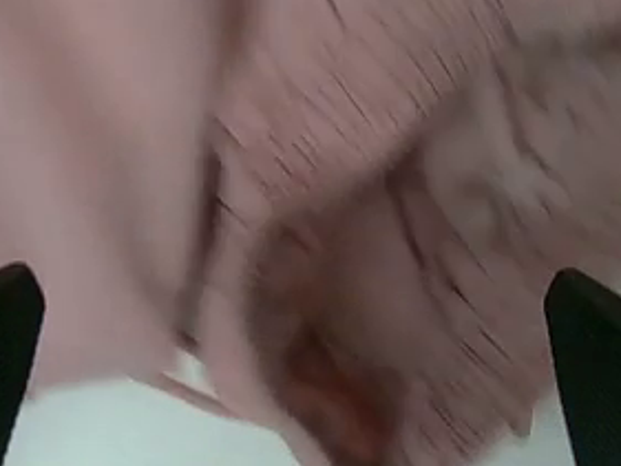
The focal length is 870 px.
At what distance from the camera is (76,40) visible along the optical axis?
247mm

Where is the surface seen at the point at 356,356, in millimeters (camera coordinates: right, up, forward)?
(16, -41, 292)

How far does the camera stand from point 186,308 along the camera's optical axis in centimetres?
28.7

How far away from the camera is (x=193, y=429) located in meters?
0.366

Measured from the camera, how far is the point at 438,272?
0.277 m

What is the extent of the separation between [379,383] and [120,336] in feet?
0.293

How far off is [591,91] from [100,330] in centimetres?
17.8

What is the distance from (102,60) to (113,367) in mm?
118

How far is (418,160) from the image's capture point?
0.259 meters

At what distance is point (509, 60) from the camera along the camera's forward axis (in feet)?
0.749

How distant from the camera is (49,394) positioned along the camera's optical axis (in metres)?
0.388

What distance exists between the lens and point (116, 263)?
28.1 centimetres

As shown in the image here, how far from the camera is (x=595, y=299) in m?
0.127

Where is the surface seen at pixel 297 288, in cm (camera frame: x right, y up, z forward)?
(-0.4, -1.7, 27.7)

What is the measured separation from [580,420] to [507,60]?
12.3 cm

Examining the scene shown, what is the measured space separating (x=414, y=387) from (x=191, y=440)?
0.405 feet

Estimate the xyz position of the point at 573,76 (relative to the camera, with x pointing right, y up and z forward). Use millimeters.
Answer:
(71, 43, 231)
